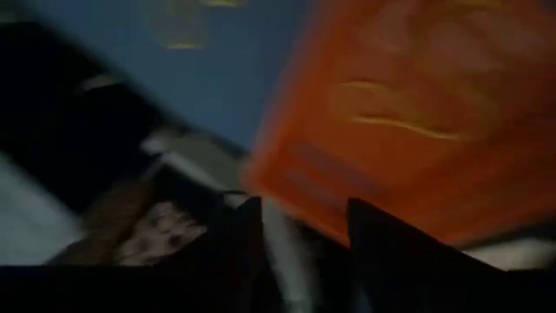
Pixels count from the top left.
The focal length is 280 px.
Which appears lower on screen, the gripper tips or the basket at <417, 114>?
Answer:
The gripper tips.
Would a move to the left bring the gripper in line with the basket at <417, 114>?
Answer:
Nope.
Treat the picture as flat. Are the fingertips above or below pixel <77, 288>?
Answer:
Above.
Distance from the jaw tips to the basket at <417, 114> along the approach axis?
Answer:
6.5 centimetres.
